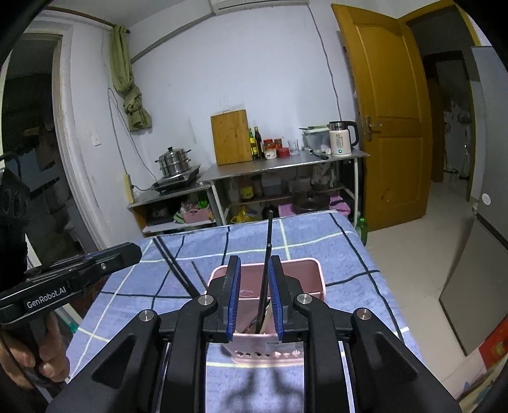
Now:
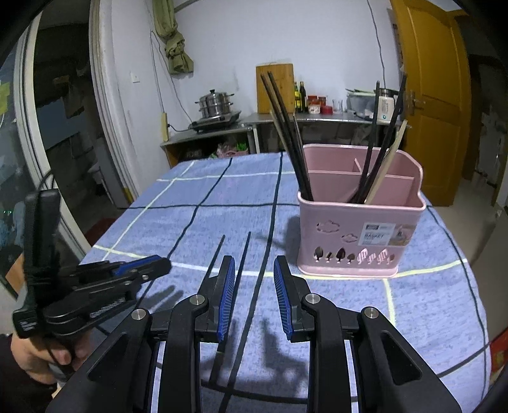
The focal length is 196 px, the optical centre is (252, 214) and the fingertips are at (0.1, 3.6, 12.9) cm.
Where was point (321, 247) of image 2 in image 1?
[239, 351]
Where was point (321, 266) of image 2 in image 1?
[246, 359]
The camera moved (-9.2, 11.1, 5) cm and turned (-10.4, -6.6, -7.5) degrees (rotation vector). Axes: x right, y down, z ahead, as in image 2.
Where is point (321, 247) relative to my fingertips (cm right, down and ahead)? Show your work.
In image 1: (239, 351)
Lens distortion: too large to triangulate
Depth by eye ≈ 21.3 cm
Right of the camera ≈ 8.0 cm
Down from the camera ≈ 3.8 cm
Offset = (right, down, depth) - fingertips = (8.0, 3.8, 21.3) - (0.1, 3.6, 12.9) = (7.9, 0.2, 8.4) cm
Is that point where the fingertips would close? no
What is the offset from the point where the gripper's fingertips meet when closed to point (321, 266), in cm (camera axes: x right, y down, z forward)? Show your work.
In image 1: (246, 359)
Lens distortion: too large to triangulate
Depth by eye ≈ 23.0 cm
Right of the camera ≈ 8.7 cm
Down from the camera ≈ 6.6 cm
Offset = (right, down, depth) - fingertips = (8.7, 6.6, 23.0) - (0.1, 3.6, 12.9) = (8.6, 3.0, 10.1) cm
Is that point where the fingertips would close? no
